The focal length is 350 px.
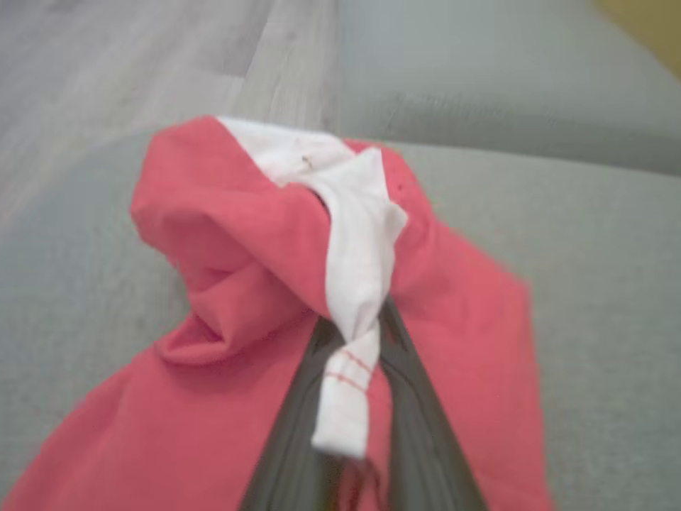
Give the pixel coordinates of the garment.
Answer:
(238, 235)

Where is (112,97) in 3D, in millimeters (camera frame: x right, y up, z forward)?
(-573, 398, 903)

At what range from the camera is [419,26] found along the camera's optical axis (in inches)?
18.90

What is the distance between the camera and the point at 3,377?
0.14 m

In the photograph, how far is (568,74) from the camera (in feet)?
1.44

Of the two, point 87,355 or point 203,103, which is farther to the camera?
point 203,103

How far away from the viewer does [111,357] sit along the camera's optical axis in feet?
0.48

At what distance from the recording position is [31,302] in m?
0.17

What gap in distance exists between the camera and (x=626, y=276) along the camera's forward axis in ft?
0.63

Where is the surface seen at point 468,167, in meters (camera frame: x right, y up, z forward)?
(0.094, 0.064, 0.253)

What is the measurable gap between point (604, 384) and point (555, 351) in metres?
0.03

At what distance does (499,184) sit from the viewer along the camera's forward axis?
0.796 feet

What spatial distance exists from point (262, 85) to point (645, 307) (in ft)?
3.47

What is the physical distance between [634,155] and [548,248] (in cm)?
38.0

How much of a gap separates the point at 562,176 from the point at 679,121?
36.1 cm

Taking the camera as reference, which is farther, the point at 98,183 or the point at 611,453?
the point at 98,183

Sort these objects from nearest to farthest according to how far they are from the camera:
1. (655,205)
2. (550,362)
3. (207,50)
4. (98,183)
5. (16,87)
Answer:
(550,362)
(98,183)
(655,205)
(16,87)
(207,50)

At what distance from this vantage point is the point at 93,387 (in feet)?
0.46
